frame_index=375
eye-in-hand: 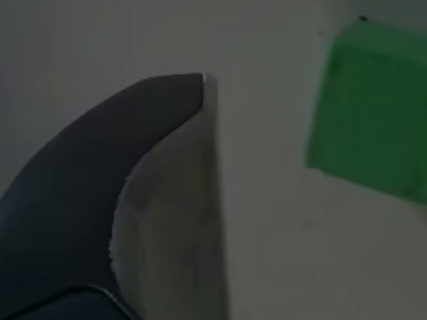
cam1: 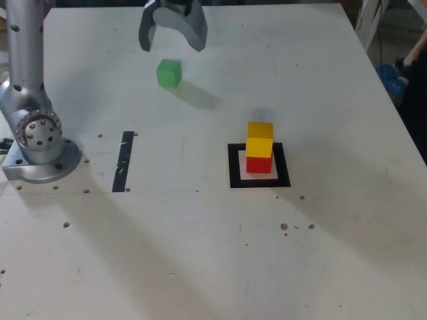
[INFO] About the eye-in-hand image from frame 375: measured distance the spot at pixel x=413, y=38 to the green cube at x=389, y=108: 4.0 centimeters.
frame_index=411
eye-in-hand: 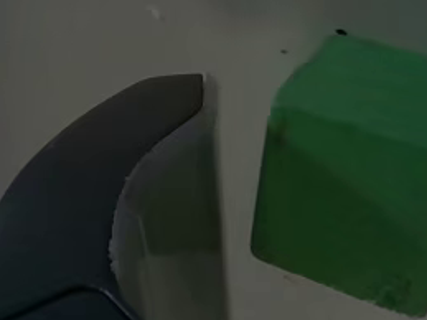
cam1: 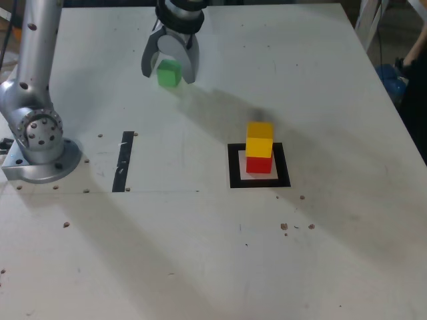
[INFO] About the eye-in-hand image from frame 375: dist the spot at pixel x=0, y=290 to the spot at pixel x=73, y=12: 19.8 centimeters.
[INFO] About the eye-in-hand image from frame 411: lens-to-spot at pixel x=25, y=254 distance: 7.8 centimeters.
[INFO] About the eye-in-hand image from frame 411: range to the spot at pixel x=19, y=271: 7.7 centimeters.
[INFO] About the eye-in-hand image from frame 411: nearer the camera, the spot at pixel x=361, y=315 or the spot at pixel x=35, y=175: The spot at pixel x=35, y=175.
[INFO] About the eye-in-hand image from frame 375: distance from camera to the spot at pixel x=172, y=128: 9.4 centimeters.
